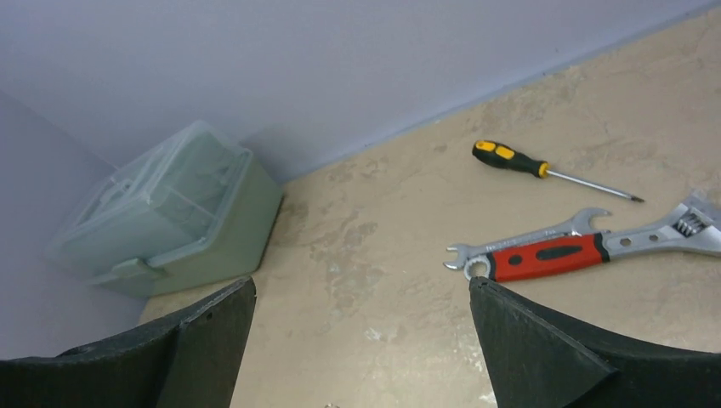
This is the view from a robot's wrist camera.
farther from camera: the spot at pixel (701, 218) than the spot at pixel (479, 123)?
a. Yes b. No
b.
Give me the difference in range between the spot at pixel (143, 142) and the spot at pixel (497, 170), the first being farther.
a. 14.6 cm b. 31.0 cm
b.
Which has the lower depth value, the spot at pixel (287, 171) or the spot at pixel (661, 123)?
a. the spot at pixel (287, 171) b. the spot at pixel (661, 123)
b.
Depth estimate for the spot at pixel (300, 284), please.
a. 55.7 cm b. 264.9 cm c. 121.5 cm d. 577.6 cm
a.
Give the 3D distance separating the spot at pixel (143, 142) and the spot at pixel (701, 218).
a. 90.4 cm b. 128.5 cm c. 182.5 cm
a.
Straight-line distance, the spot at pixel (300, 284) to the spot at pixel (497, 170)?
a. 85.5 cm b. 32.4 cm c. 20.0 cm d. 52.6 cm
b.
